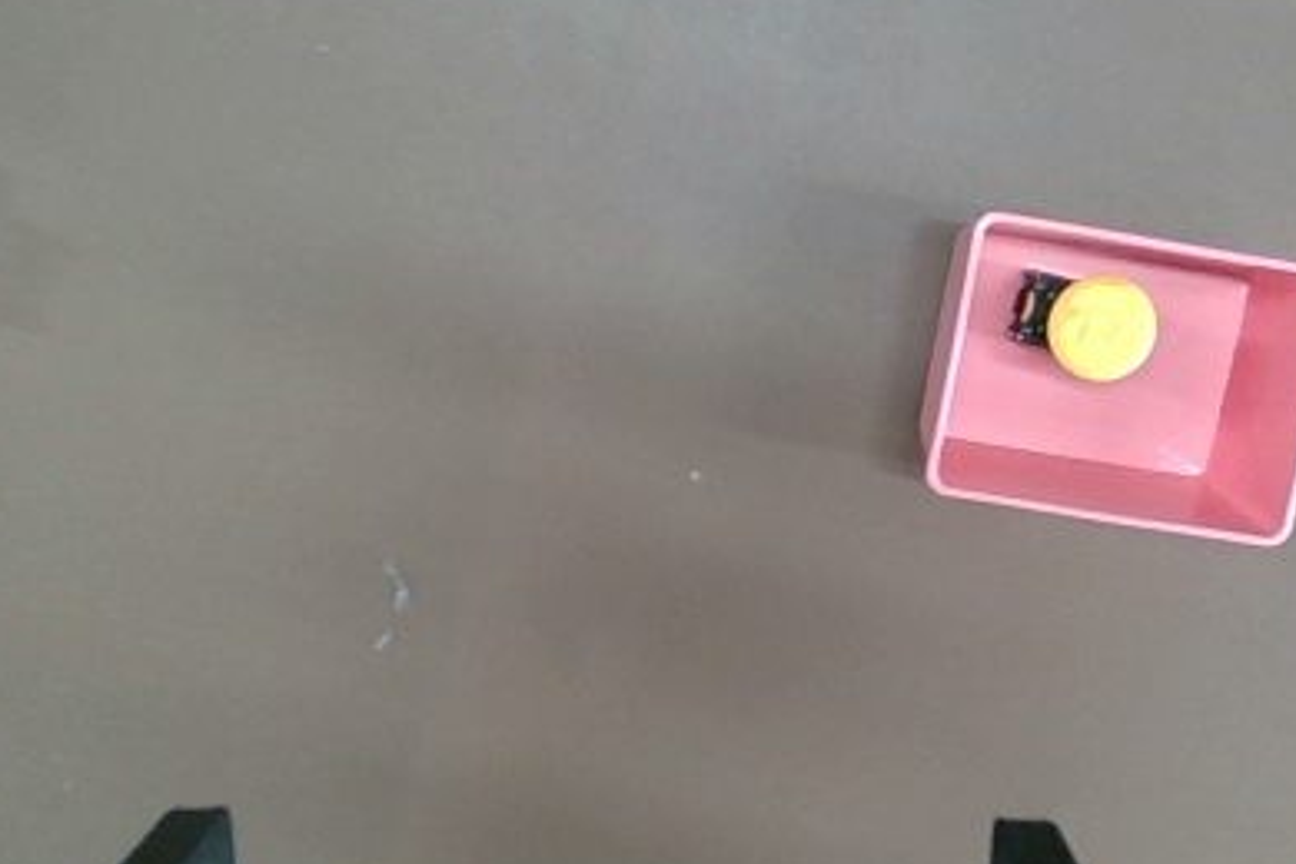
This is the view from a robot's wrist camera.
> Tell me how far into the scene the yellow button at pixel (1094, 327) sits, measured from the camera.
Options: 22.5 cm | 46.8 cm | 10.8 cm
46.8 cm
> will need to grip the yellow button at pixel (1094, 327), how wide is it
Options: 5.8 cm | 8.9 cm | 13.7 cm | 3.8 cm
3.8 cm
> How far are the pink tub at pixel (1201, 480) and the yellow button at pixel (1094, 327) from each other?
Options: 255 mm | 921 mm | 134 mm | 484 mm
134 mm
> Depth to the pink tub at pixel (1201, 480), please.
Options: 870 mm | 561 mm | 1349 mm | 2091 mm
561 mm
